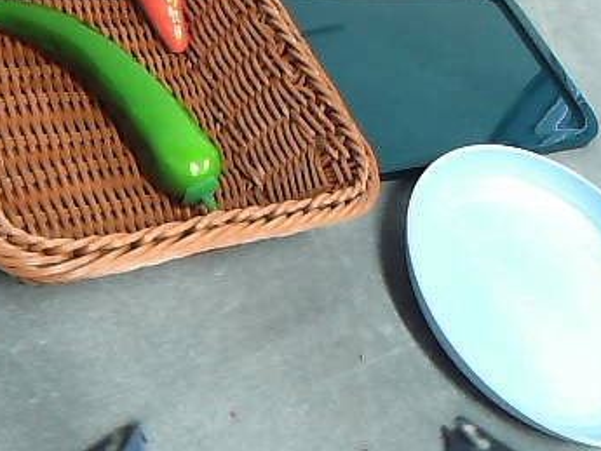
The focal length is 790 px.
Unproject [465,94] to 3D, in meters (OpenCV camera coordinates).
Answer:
(0.114, -0.090, 0.555)

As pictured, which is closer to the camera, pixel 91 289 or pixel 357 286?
pixel 91 289

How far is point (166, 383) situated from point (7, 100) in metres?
0.15

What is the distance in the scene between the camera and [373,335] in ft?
1.32

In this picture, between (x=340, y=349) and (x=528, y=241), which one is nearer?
(x=340, y=349)

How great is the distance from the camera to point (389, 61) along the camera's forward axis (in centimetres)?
54.1

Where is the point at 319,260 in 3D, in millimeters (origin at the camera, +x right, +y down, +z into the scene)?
(10, 19, 418)

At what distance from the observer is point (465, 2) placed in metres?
0.62

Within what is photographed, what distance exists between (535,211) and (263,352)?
0.23 m

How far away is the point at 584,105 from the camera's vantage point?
0.60 metres

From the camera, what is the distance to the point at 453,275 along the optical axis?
448 millimetres

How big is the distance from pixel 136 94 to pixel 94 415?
149 millimetres

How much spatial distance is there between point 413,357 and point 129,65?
0.663 ft

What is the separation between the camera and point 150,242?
30.2cm

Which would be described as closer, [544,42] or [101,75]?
[101,75]

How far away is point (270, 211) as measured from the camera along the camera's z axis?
0.34 metres

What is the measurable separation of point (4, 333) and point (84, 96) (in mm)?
133

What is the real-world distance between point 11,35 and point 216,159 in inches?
4.94

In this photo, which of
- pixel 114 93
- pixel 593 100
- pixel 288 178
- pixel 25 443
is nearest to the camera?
pixel 25 443

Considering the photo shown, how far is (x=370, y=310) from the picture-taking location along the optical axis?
412 millimetres

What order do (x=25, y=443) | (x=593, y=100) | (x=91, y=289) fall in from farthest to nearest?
(x=593, y=100), (x=91, y=289), (x=25, y=443)

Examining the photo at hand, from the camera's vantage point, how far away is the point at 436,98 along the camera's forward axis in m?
0.54

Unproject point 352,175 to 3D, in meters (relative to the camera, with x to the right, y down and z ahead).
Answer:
(0.025, -0.024, 0.382)
